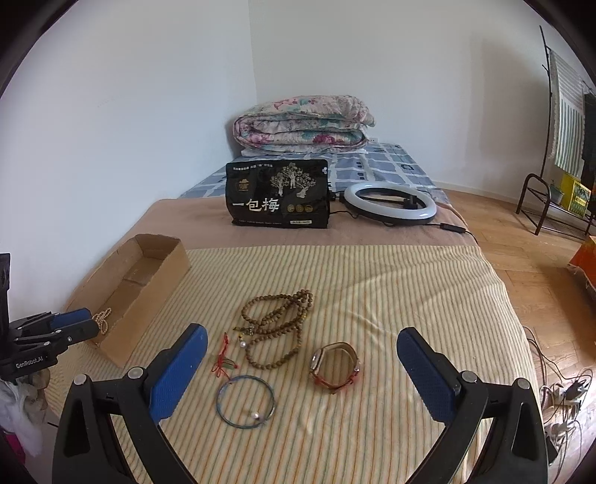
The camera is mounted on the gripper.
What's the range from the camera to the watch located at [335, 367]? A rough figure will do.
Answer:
10 in
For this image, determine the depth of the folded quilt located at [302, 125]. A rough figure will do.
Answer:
41 in
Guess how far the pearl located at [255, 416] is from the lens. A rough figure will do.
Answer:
8 in
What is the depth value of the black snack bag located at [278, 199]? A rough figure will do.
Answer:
19 in
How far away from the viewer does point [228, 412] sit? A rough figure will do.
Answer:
8 in
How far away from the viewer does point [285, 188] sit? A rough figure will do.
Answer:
19 in
